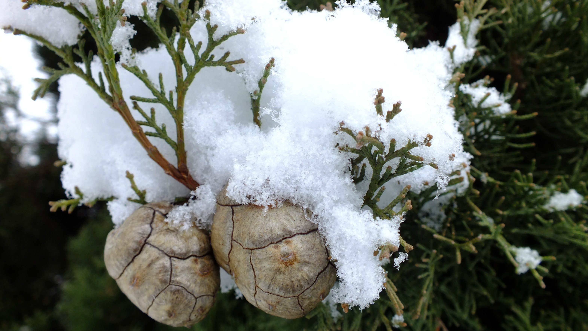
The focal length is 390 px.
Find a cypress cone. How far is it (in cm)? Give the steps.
Pixel: (273, 256)
Edge pixels: (216, 205), (322, 299)
Size in the image = √((322 − 216)² + (299 − 205)²) = 142 px
True size ≈ 3.3 cm
Depth = focal length × true size / size in the image = 390 × 3.3 / 142 = 9.1 cm
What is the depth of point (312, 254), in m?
0.089
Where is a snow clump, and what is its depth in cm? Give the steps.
Pixel: (488, 95)
Edge pixels: (461, 84), (510, 110)
Size in the image = √((510 − 461)² + (110 − 84)²) = 55 px
True size ≈ 1.8 cm
Depth = focal length × true size / size in the image = 390 × 1.8 / 55 = 12.8 cm
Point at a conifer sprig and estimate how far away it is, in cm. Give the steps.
Pixel: (380, 159)
Edge pixels: (378, 90), (388, 218)
Size in the image = √((388 − 378)² + (218 − 90)²) = 128 px
True size ≈ 3.0 cm
Depth = focal length × true size / size in the image = 390 × 3.0 / 128 = 9.1 cm
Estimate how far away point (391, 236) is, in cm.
8.7
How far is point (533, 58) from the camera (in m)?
0.142
